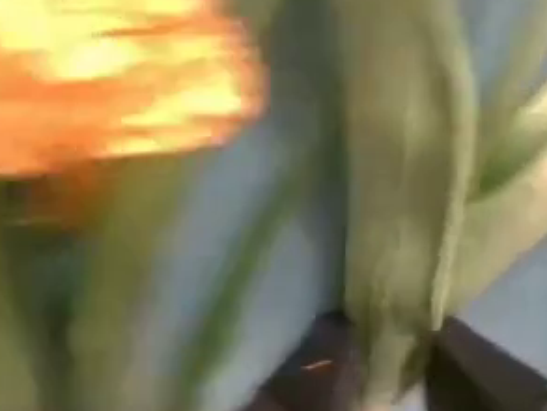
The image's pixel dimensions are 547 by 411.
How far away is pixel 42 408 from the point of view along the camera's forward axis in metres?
0.104

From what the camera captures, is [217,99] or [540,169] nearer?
[217,99]

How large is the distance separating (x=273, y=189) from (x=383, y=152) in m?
0.018

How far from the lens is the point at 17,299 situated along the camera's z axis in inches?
3.85

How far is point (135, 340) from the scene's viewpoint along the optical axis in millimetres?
102

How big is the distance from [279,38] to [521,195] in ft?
0.149

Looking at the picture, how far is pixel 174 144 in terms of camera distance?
0.223 ft

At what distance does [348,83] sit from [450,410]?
0.162 feet

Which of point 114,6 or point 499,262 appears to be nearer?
point 114,6

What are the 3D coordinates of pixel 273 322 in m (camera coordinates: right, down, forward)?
(0.000, 0.020, 0.104)

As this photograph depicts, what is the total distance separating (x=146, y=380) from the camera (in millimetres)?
105

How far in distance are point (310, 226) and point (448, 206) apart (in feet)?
0.074

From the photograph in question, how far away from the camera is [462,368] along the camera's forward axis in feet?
0.254

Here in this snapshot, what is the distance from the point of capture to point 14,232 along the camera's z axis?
0.310 feet

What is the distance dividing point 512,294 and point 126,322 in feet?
0.211

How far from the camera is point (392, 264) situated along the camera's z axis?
0.098 m

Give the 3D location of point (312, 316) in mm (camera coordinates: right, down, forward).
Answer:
(7, 19, 103)

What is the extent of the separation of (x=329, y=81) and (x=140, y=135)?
0.033 meters

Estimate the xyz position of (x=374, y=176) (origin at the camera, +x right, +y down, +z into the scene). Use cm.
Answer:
(1.6, -0.4, 9.5)

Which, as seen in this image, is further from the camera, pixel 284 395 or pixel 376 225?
pixel 376 225

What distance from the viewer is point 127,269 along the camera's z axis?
0.097 m
